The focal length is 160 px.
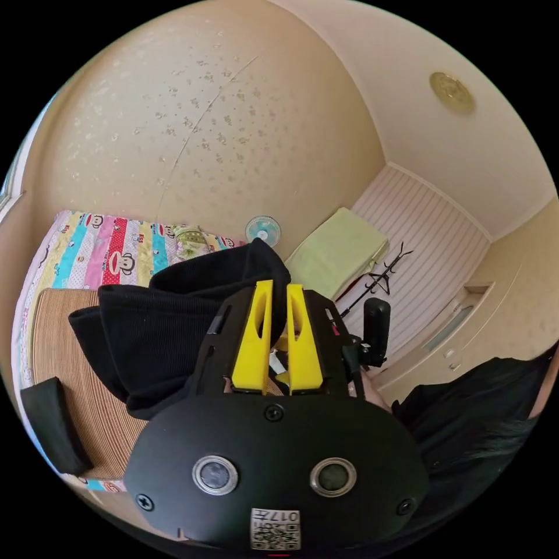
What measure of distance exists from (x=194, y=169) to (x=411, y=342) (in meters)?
3.281

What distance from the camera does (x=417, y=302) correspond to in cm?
181.7

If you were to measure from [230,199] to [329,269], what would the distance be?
60.67 inches

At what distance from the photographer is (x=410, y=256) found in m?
1.846

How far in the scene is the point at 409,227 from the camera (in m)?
1.830

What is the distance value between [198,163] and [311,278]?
195.7cm

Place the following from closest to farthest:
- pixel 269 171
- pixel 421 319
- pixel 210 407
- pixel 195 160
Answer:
pixel 210 407
pixel 195 160
pixel 269 171
pixel 421 319

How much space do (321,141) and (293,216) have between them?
952 millimetres

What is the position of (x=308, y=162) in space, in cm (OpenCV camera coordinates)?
(29.2, -129.2, 143.0)

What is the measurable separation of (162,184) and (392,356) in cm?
342.6

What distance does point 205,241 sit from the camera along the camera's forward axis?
126.9 centimetres

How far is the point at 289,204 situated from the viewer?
1.765 meters

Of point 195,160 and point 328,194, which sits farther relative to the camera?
point 328,194

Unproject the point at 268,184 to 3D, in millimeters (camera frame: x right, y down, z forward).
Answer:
(-122, -988, 1422)

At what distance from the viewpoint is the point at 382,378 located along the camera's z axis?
189.6 cm

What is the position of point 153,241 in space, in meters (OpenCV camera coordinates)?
(-0.908, -0.315, 0.933)

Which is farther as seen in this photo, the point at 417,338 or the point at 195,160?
the point at 417,338

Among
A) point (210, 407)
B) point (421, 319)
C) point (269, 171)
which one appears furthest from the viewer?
point (421, 319)

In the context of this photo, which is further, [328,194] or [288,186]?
[328,194]

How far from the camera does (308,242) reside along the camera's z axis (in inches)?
94.64

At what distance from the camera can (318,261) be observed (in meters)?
2.307

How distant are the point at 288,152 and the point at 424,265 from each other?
2185 millimetres

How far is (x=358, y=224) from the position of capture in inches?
81.42
